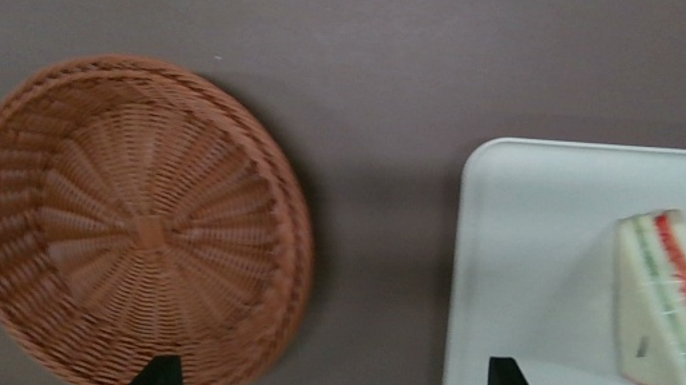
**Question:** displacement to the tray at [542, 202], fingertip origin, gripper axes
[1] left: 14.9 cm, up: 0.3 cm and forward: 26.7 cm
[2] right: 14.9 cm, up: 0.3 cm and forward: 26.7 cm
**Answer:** 2

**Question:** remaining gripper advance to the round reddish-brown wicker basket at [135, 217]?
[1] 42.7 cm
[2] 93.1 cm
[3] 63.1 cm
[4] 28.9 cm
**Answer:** 4

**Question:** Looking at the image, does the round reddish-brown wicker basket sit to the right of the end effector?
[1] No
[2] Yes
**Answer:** 1

